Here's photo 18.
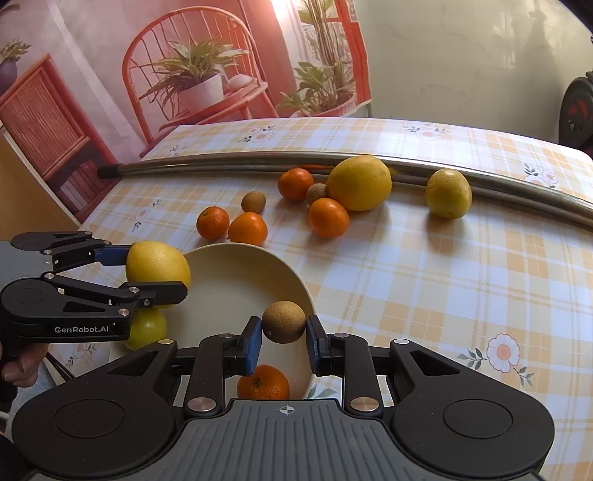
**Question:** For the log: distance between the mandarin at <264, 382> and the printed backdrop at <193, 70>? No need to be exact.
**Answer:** about 32 inches

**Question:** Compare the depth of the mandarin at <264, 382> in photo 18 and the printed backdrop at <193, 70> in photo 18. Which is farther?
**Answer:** the printed backdrop

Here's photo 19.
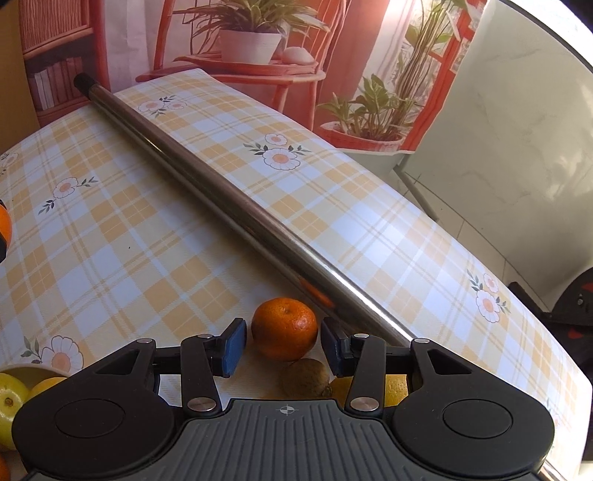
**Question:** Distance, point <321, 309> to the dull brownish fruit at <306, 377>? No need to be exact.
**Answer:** about 2 inches

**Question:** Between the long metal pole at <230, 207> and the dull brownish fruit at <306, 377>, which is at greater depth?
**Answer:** the long metal pole

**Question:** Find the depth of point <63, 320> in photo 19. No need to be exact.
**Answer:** about 6 inches

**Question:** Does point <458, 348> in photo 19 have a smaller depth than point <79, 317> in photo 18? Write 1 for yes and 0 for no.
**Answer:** 0

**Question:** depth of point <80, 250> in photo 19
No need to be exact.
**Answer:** about 7 inches

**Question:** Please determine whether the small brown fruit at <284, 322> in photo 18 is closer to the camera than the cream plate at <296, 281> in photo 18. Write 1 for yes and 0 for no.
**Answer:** 1

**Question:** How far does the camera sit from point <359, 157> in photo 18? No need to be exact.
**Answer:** about 10 inches

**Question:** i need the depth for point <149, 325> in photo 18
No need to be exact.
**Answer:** about 9 inches

